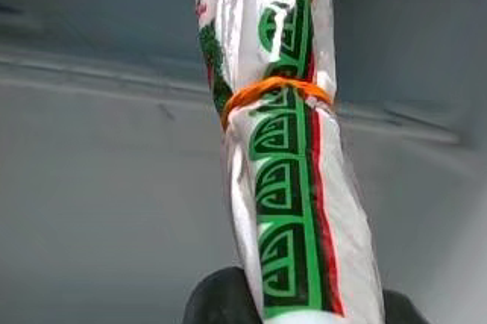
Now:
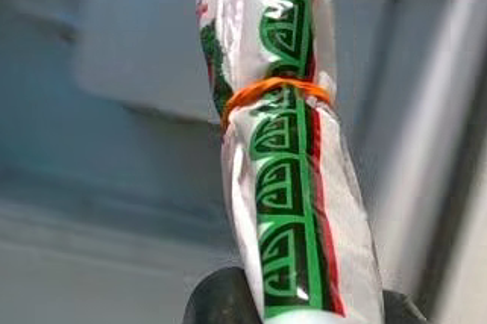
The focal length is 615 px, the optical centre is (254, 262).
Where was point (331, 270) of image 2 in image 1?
moved
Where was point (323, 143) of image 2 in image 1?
on the gripper
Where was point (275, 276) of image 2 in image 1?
on the gripper
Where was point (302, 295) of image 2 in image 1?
moved
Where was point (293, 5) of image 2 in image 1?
moved
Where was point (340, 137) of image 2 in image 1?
on the gripper
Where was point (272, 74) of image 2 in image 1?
moved
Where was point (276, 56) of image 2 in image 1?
moved
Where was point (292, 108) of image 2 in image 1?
on the gripper
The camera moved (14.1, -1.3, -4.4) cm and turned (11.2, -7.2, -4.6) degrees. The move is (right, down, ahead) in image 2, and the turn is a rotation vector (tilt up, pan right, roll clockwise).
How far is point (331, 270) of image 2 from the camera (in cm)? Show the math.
Same point in image 1: it moved, so can't triangulate
Depth by eye ≈ 6.9 cm
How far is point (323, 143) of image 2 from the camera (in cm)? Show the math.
Same point in image 1: it moves with the camera, so can't triangulate
Depth by eye ≈ 8.9 cm
